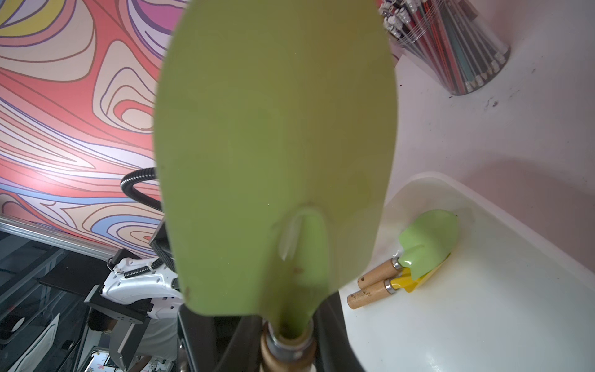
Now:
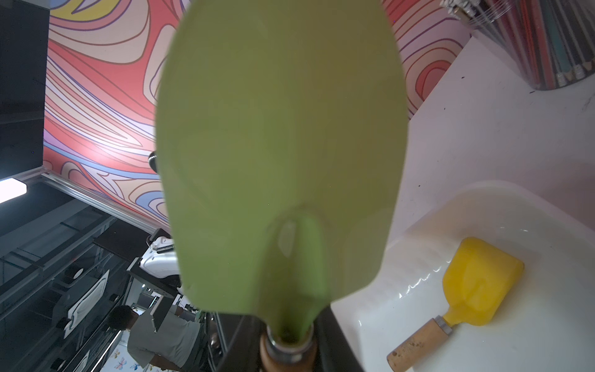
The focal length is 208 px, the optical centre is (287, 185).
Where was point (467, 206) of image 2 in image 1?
[411, 195]
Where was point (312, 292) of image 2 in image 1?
moved
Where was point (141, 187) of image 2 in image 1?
[97, 213]
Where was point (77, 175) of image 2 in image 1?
[14, 208]
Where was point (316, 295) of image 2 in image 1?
moved
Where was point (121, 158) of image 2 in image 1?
[70, 183]
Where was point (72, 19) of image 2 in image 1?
[1, 34]
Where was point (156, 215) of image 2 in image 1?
[117, 241]
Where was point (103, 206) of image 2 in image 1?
[49, 239]
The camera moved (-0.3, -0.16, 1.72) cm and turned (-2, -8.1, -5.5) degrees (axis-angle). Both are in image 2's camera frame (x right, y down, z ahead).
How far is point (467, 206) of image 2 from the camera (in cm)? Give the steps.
In image 1: (411, 195)
Lens distortion: small
Without the rotation = (411, 195) rotated by (2, 8.1, 5.5) degrees = (453, 203)
Shift in x = 453 - 467 = -14 px
Pixels from centre = 453 - 287 = 166 px
Depth = (focal length × move right - pixels from centre × move ahead) / shift = (208 × (-0.3) - 166 × 1.72) / (-14) = (-62.4 - 285.52) / (-14) = -347.92 / (-14) = 24.9 cm
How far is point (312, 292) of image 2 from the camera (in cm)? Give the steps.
In image 1: it moved, so can't triangulate
Estimated depth ≈ 7.3 cm
